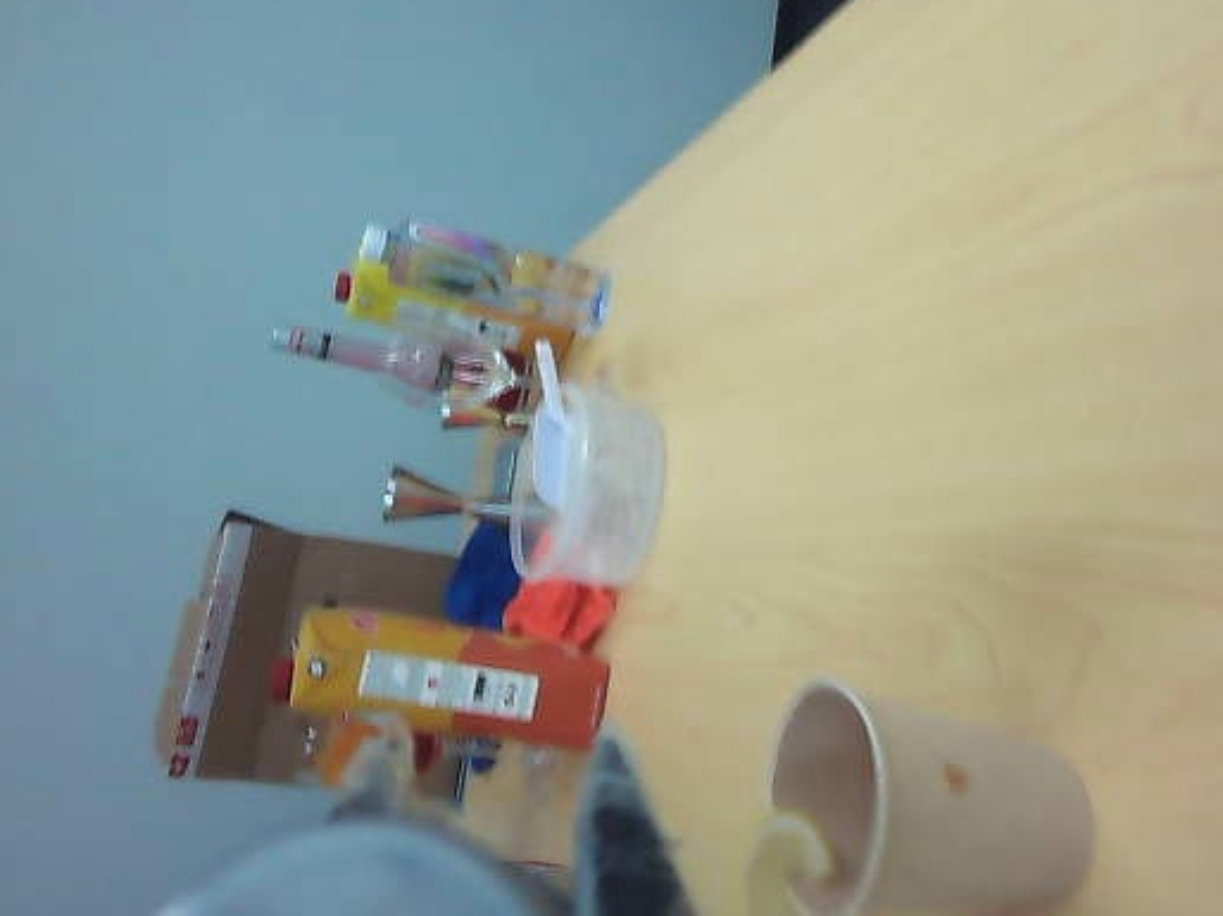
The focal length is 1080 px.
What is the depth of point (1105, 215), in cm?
43.3
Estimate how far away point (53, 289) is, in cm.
177.2
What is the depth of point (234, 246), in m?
1.897
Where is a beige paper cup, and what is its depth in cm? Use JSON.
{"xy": [933, 810], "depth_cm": 34.8}
